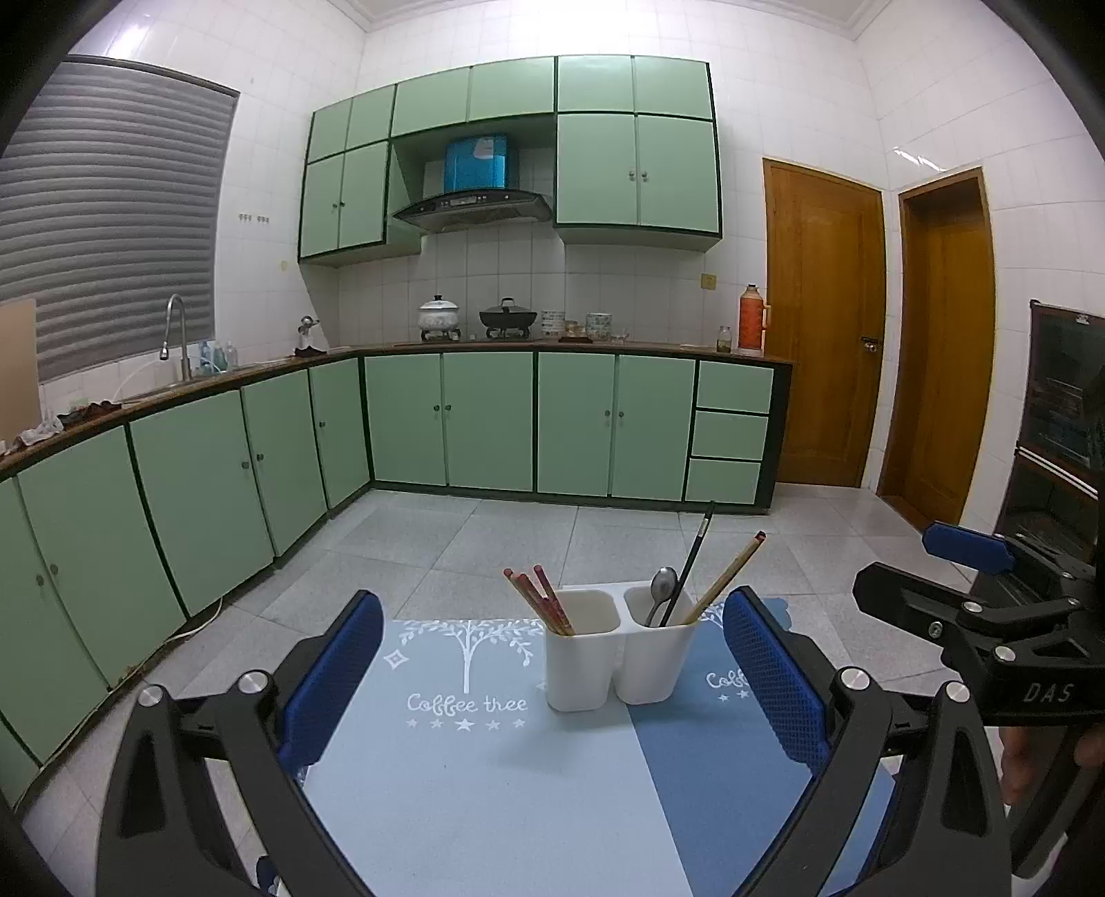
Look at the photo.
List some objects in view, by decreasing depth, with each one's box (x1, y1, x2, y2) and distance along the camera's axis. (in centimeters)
1. green kitchen cabinet: [364, 353, 446, 485], 203.7 cm
2. brown wooden door: [765, 160, 886, 486], 199.3 cm
3. green kitchen cabinet: [443, 351, 533, 491], 197.9 cm
4. green kitchen cabinet: [537, 352, 615, 496], 190.7 cm
5. green kitchen cabinet: [309, 358, 369, 509], 185.5 cm
6. green kitchen cabinet: [611, 355, 695, 501], 185.4 cm
7. green kitchen cabinet: [556, 113, 638, 225], 163.9 cm
8. green kitchen cabinet: [637, 115, 720, 233], 157.9 cm
9. green kitchen cabinet: [241, 371, 327, 556], 142.7 cm
10. metal spoon: [645, 566, 678, 627], 42.5 cm

